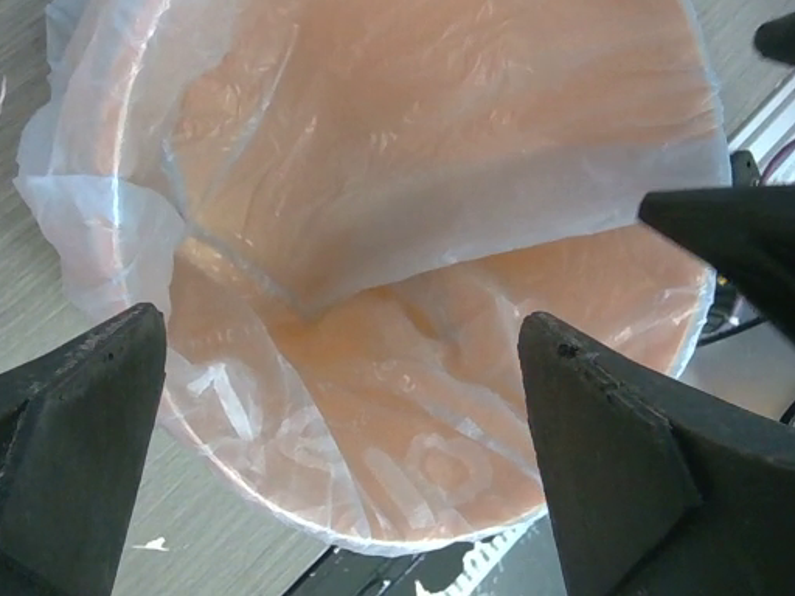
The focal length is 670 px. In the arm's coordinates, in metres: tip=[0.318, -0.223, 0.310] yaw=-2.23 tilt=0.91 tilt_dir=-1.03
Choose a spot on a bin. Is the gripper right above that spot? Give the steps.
Bin: at (385, 97)
Spot straight below the gripper: (146, 241)
Error right in the picture ≈ 0.102 m
Error up in the picture ≈ 0.079 m
Picture right, in the arm's axes = (cos(yaw), sin(yaw)) = (cos(-2.23), sin(-2.23)) = (-0.612, -0.790)
Picture up, in the arm's axes = (-sin(yaw), cos(yaw)) = (0.790, -0.612)
Move = error right × picture right + error up × picture up = 0.102 × (-0.612, -0.790) + 0.079 × (0.790, -0.612) = (0.000, -0.129) m
New position = tip + move = (0.318, -0.223) + (0.000, -0.129) = (0.318, -0.352) m
Distance to move = √(0.000² + (-0.129)²) = 0.129 m
Lined up (within 0.02 m)? 0.129 ≥ 0.02, so no
